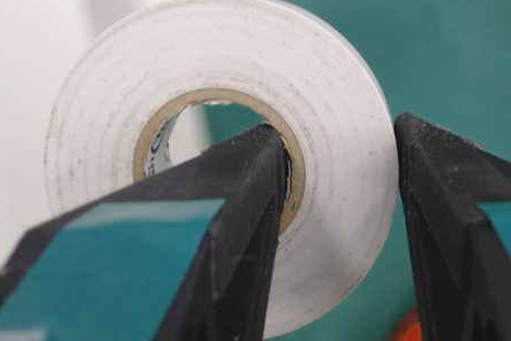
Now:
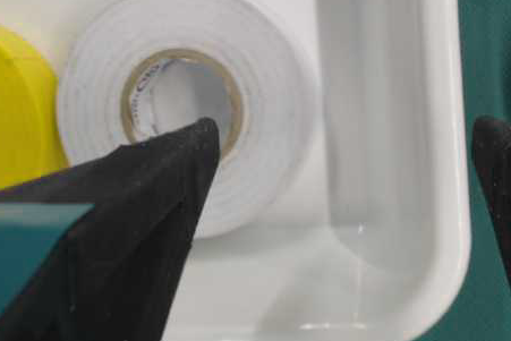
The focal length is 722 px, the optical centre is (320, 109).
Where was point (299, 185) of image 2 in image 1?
out of view
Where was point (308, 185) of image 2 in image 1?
out of view
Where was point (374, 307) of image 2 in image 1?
out of view
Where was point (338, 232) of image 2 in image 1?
out of view
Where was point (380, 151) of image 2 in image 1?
out of view
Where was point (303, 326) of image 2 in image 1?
out of view
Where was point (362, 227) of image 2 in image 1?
out of view
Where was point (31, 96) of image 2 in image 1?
out of view
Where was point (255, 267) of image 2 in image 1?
out of view
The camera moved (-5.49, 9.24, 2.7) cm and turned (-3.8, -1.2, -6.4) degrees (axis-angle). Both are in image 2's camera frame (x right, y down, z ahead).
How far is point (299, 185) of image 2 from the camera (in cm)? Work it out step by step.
In image 1: out of view, so can't triangulate
Depth by eye: about 23.1 cm
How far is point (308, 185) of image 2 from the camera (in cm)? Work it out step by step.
In image 1: out of view, so can't triangulate
Depth by eye: about 23.0 cm
